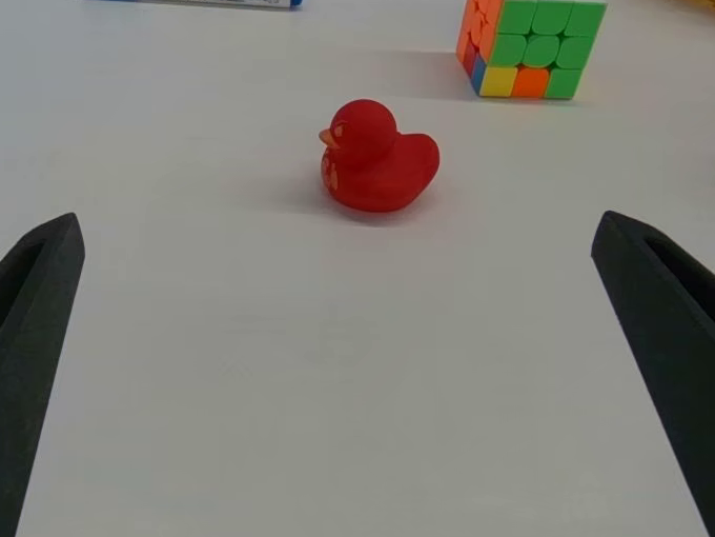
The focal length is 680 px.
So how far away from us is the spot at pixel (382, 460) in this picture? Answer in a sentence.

From the viewpoint of this photo, the spot at pixel (382, 460) is 0.202 m away.

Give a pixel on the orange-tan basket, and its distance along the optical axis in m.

I don't see the orange-tan basket anywhere in the frame.

